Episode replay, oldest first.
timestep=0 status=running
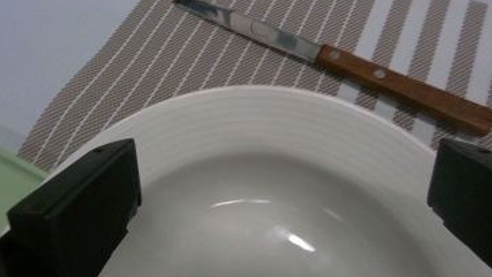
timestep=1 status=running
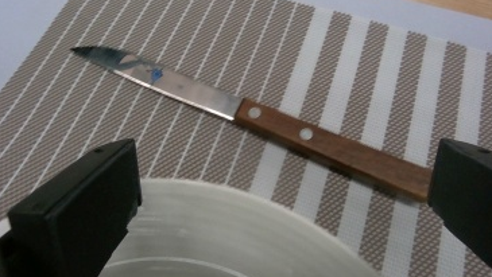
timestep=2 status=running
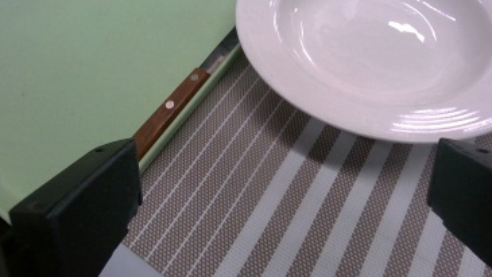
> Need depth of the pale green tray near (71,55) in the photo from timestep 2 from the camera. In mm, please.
~246 mm
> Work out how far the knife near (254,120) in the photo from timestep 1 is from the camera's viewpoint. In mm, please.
~144 mm
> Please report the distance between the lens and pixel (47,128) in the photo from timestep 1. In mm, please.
~158 mm
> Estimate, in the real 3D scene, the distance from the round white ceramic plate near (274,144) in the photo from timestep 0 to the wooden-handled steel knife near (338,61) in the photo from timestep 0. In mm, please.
~71 mm
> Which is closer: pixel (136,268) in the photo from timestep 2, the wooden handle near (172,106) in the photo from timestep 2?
Pixel (136,268) in the photo from timestep 2
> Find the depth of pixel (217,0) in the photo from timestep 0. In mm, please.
~200 mm
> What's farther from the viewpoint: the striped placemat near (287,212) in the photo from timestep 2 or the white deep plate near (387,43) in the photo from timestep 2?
The white deep plate
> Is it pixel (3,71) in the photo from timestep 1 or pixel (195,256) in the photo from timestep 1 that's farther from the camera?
Pixel (3,71) in the photo from timestep 1
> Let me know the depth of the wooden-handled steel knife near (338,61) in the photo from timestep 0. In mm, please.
~165 mm
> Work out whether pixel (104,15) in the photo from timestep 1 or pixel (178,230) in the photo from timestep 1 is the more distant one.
Pixel (104,15) in the photo from timestep 1
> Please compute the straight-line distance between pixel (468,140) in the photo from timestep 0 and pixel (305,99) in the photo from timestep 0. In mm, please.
~98 mm
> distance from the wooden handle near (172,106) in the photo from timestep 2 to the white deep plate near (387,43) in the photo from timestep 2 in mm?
~171 mm
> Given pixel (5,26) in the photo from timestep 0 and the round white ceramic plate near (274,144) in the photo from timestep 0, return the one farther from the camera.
Pixel (5,26) in the photo from timestep 0
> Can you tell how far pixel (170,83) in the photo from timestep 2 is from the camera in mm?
~228 mm
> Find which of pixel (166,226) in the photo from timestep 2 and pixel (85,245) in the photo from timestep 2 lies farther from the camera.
Pixel (166,226) in the photo from timestep 2
